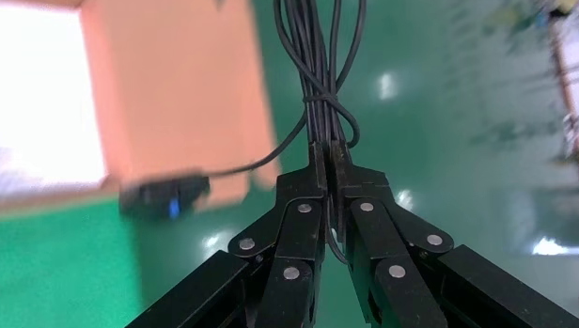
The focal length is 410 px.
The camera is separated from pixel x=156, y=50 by five hundred six millimetres.
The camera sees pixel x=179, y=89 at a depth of five hundred twenty-one millimetres.
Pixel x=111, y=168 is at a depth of four hundred eighty-seven millimetres.
